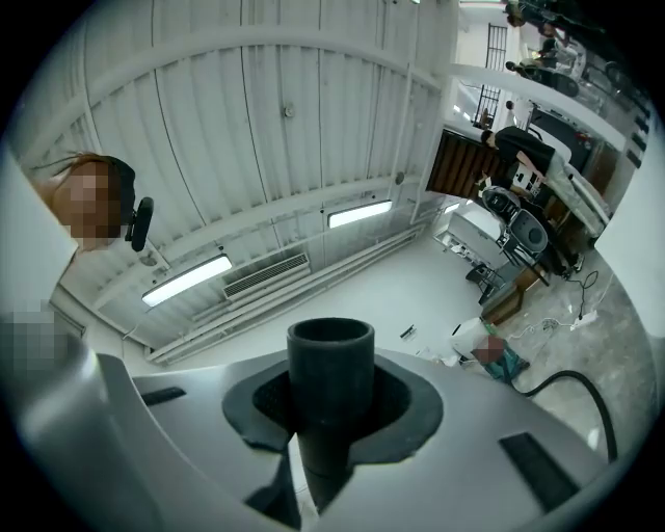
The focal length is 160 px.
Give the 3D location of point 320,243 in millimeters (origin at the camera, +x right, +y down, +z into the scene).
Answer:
(-237, -410, 2589)

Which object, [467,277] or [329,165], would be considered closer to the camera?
[329,165]

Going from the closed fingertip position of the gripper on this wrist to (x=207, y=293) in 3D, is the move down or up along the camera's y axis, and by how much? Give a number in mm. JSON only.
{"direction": "down", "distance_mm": 314}

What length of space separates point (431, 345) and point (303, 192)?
2.95 metres

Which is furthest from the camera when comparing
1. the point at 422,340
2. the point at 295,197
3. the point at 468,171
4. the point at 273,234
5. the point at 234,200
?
the point at 468,171

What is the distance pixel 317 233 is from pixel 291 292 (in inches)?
39.88

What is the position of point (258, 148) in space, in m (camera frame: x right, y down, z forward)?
(-0.737, -1.159, 1.210)

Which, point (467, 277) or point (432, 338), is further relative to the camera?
point (467, 277)

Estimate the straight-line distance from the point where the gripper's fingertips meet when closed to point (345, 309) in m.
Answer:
2.61

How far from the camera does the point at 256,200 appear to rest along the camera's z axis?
61.30 inches

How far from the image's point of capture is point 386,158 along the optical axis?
2106 mm

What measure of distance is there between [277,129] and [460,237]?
5.14m

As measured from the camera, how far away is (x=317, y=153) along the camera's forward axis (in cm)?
156.7

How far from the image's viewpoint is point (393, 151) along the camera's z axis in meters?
2.07

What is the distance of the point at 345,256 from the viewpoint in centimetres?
324.0

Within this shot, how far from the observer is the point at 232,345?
2.14m

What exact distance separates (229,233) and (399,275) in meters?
3.01

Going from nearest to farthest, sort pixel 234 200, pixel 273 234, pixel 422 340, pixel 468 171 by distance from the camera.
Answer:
pixel 234 200 → pixel 273 234 → pixel 422 340 → pixel 468 171

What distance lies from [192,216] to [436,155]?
407.2cm

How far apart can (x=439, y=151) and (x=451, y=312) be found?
3.16m

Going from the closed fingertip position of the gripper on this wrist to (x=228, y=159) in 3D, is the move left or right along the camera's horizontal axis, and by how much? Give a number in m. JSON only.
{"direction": "left", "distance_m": 0.985}

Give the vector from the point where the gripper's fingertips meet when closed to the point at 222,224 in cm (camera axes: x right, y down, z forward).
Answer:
(-115.3, -50.3, 129.6)

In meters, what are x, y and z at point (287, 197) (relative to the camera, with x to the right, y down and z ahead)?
(-0.562, -0.833, 1.729)

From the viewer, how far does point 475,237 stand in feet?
11.59

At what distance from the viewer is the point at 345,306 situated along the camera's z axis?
2.67 meters

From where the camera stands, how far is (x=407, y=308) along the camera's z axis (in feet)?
8.63
